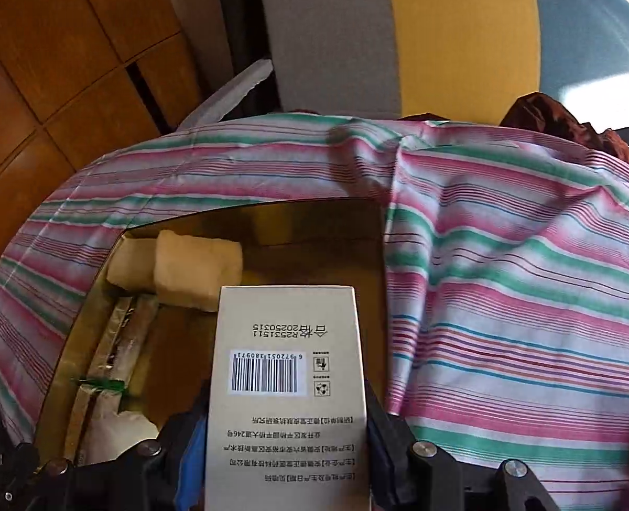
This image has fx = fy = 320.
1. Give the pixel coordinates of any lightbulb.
I can't see the lightbulb here.
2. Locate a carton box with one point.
(286,422)
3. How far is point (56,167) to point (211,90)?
Around 796 mm.
